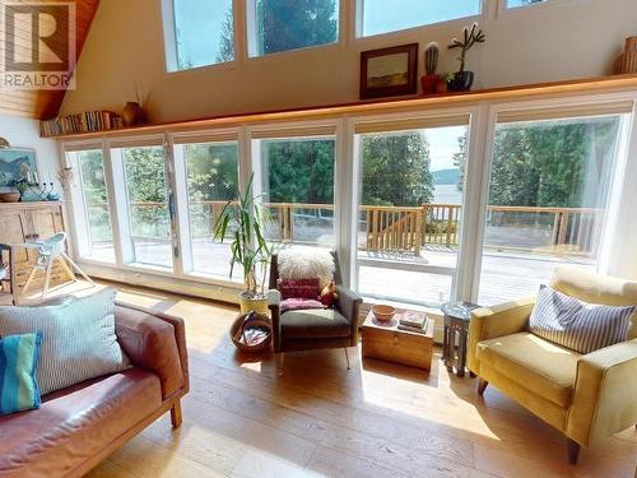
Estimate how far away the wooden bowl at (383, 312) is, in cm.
242.8
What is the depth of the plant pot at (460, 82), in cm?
212.7
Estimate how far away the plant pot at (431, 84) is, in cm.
219.7
